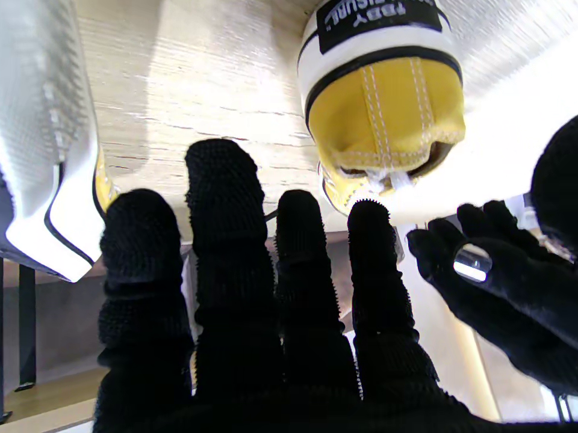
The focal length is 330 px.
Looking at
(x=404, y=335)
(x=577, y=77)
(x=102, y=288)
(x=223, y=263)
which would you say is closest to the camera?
(x=223, y=263)

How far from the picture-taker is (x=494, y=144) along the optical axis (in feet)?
1.11

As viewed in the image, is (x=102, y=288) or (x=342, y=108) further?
(x=102, y=288)

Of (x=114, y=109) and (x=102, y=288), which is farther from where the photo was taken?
(x=102, y=288)

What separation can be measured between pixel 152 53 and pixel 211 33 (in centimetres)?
2.6

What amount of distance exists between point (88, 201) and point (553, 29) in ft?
0.78

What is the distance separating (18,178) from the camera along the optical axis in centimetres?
7.1

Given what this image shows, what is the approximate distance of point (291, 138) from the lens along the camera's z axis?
8.99 inches

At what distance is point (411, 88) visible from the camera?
108 mm

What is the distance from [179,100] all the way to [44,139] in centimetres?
10.2

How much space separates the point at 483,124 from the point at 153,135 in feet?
0.85

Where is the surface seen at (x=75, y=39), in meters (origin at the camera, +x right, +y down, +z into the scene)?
(-0.043, -0.036, 0.067)

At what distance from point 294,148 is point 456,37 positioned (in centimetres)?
12.3

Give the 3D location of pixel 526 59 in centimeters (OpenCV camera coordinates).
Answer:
(13.9, -9.2, 18.6)

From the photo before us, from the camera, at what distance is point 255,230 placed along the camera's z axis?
79mm

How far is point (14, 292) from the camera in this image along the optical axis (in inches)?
16.44

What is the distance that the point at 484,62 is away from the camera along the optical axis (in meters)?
0.18

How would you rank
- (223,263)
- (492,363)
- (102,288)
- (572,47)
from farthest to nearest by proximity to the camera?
(492,363) > (102,288) > (572,47) > (223,263)

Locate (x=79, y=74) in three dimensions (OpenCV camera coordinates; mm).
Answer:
(-45, -31, 71)

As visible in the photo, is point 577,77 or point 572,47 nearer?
point 572,47

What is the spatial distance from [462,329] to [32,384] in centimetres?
93.4

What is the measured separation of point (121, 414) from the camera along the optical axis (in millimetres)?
78

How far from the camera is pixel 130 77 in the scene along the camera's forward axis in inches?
5.50
